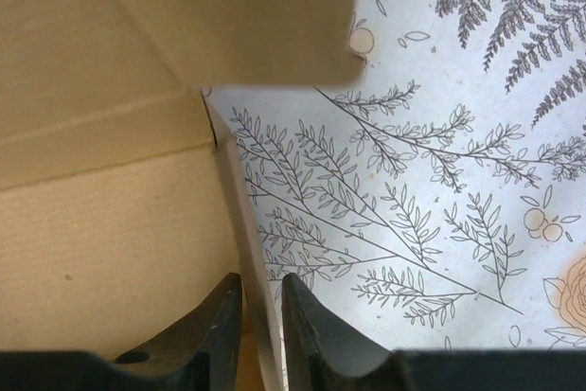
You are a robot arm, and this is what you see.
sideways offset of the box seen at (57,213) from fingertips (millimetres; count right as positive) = -90
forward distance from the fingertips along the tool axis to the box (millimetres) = 39
